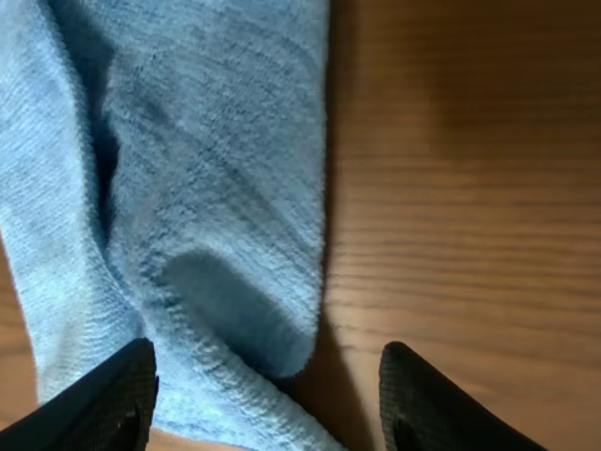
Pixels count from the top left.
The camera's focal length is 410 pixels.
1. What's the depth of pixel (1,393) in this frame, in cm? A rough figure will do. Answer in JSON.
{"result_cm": 22}
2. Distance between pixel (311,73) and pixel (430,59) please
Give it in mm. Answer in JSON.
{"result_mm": 38}
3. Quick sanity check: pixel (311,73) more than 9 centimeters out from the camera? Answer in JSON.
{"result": true}
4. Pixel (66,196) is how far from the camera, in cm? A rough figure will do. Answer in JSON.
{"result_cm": 15}
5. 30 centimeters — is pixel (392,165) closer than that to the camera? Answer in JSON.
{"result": true}
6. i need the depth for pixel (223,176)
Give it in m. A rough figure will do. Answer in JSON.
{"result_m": 0.14}
